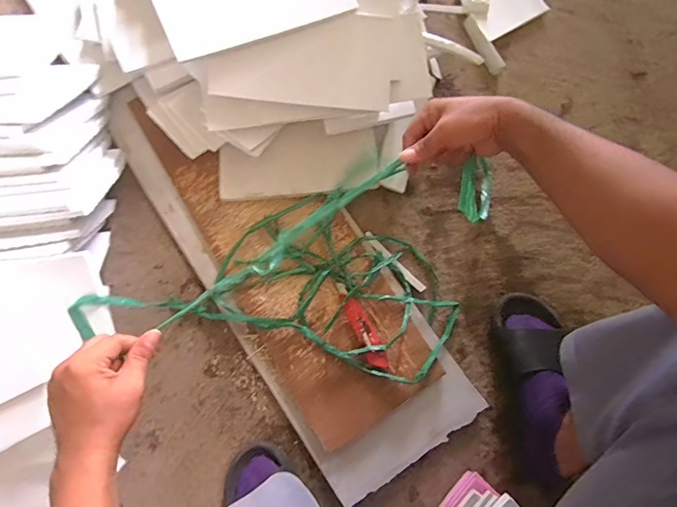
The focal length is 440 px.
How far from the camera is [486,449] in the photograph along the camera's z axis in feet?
2.229

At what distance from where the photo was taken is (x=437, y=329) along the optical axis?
2.398 ft

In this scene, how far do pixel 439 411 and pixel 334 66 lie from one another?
0.560 metres

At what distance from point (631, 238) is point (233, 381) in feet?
1.925

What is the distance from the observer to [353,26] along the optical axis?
0.664 meters

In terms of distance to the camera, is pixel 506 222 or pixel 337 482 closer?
pixel 337 482

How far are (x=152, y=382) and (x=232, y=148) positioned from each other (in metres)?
0.405

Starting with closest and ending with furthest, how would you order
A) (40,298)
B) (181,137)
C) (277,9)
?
(40,298)
(277,9)
(181,137)

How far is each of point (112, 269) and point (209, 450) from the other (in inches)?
13.41

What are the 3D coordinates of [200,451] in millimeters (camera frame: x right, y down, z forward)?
(-220, 316, 705)

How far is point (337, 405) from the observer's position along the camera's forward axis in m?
0.690

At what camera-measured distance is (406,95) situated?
2.285ft

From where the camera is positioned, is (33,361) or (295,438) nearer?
(33,361)

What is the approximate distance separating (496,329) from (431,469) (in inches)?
9.59

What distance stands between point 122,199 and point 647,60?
3.266 ft

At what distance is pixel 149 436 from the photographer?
2.296ft

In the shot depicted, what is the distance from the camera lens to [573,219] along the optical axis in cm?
42.5

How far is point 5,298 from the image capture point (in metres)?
0.587

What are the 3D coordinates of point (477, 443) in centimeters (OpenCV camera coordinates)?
(21.5, 29.5, 68.5)

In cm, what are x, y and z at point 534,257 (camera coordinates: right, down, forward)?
(33.6, 0.7, 75.7)

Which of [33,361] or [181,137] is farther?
[181,137]

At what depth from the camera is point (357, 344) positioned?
0.700m

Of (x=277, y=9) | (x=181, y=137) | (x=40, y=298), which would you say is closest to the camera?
(x=40, y=298)
